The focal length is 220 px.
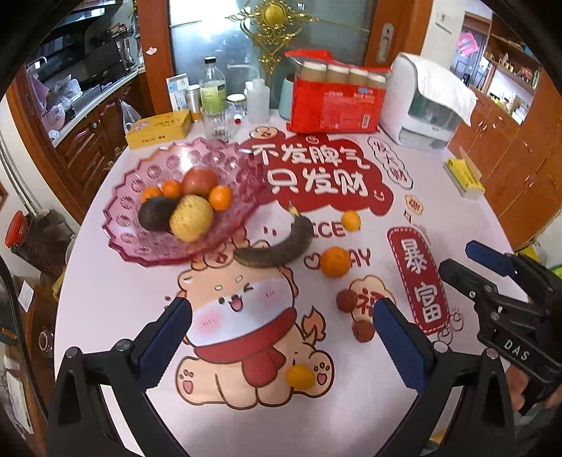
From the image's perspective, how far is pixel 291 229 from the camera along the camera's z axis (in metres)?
0.35

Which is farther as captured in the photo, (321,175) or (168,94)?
(168,94)

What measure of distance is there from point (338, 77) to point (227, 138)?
317 millimetres

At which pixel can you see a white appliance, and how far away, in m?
(421, 102), 0.408 m

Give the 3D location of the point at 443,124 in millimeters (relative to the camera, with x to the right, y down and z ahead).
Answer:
(512, -355, 459)

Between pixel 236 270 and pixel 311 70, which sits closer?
pixel 236 270

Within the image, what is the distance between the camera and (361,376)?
0.766 ft

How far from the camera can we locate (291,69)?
1.677ft

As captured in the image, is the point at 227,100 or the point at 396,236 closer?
the point at 396,236

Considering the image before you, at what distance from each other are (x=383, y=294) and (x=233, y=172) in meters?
0.33

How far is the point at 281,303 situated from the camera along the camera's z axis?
287mm

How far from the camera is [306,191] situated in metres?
0.41

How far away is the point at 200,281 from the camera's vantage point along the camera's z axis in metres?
0.29

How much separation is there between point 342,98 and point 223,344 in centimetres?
57.5

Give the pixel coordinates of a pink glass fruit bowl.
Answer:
(147, 175)

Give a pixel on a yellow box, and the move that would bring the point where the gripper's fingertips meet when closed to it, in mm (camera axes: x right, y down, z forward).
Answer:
(158, 128), offset (-319, -325, 319)

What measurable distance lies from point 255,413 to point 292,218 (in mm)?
306

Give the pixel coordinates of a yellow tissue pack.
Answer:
(463,173)

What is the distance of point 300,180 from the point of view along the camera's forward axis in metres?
0.42

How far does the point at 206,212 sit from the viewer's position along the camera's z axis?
0.29 meters

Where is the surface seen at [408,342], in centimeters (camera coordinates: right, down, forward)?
(5.3, 4.2, 6.9)

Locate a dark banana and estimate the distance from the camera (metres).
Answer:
(281, 246), 0.305 metres
